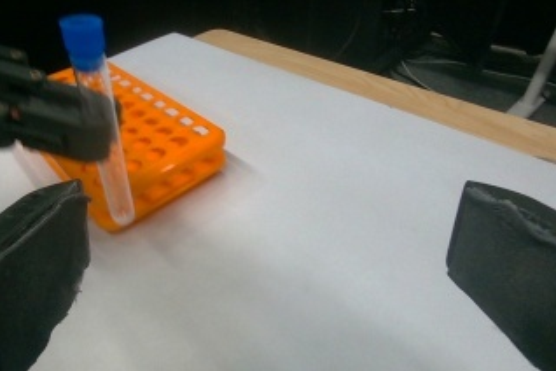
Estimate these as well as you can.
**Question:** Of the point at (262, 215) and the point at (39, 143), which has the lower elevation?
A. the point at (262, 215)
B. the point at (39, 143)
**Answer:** A. the point at (262, 215)

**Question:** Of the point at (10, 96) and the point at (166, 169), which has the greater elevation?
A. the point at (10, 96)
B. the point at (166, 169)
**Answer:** A. the point at (10, 96)

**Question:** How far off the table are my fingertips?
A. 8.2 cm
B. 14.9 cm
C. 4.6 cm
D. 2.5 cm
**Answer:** B. 14.9 cm

